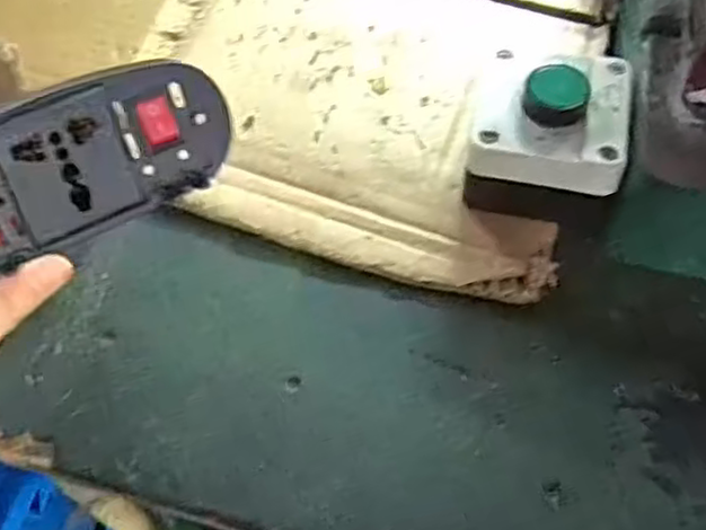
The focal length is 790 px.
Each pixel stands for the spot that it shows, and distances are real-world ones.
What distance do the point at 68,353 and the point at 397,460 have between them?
0.515 feet

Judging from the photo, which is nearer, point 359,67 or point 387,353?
point 387,353

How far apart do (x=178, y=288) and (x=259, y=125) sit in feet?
0.33

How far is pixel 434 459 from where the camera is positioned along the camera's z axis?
348mm

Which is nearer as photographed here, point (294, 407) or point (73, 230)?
point (73, 230)

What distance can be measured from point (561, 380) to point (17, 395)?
0.804 feet

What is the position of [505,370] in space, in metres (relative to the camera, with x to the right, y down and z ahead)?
(0.068, 0.047, 0.367)

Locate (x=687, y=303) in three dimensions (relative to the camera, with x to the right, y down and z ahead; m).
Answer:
(0.152, 0.017, 0.382)

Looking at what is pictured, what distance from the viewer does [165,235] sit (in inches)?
15.48

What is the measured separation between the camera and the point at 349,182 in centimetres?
40.9

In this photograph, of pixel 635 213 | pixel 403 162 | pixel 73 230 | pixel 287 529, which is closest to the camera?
pixel 73 230

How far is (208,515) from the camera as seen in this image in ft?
1.09

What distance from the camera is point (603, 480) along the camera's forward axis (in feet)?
1.13

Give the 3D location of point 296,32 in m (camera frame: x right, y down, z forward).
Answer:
(-0.034, -0.137, 0.453)

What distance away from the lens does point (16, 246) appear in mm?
246

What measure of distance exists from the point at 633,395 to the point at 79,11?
1.210 ft

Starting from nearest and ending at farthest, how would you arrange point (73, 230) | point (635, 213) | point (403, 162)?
point (73, 230), point (635, 213), point (403, 162)

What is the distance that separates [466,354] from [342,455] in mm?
73

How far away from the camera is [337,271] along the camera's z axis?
388 mm

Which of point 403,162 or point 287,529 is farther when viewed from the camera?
point 403,162

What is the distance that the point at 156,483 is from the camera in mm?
333

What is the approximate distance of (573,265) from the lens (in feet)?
1.28
